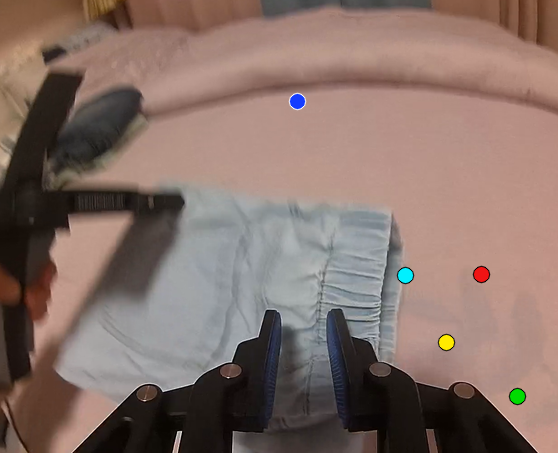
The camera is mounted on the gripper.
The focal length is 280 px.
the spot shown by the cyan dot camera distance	17.8 centimetres
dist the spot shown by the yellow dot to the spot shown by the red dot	6.2 centimetres
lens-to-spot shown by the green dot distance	9.5 centimetres
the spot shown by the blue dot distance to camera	44.5 centimetres
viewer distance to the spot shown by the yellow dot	13.6 centimetres
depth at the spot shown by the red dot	16.0 centimetres
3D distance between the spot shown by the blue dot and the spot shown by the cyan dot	36.8 centimetres
